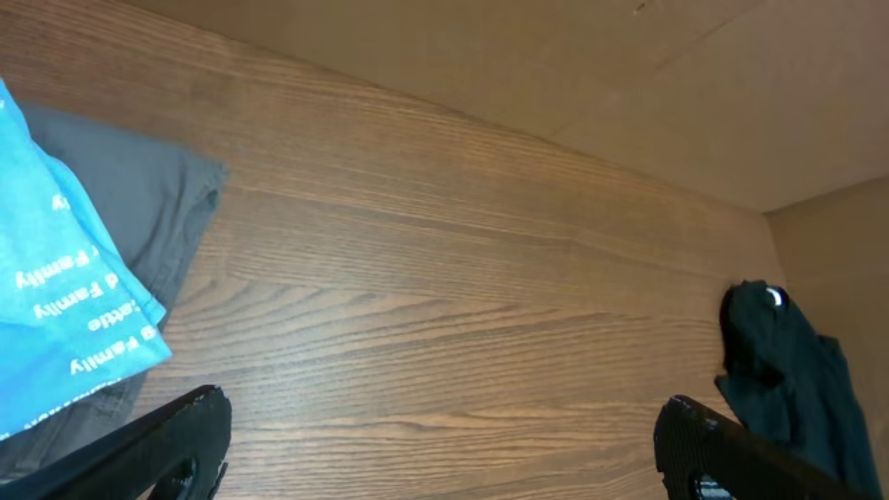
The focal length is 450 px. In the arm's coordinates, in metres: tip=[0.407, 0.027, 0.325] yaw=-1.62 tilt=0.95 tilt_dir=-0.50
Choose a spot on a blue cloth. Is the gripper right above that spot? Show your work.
Blue cloth: at (81, 314)
Going straight down, the gripper lands at: (228, 415)
Gap right in the image ≈ -0.102 m
Gap up in the image ≈ 0.055 m
Image right, in the arm's axes = (cos(yaw), sin(yaw)) = (cos(-1.62), sin(-1.62)) = (-0.049, -0.999)
Image up, in the arm's axes = (-sin(yaw), cos(yaw)) = (0.999, -0.049)
Move = gap right × image right + gap up × image up = -0.102 × (-0.049, -0.999) + 0.055 × (0.999, -0.049) = (0.060, 0.099) m
Goal = tip + move = (0.407, 0.027) + (0.060, 0.099) = (0.467, 0.126) m
Length of the move = √(0.060² + 0.099²) = 0.116 m
Lined up (within 0.02 m)? 0.116 ≥ 0.02, so no
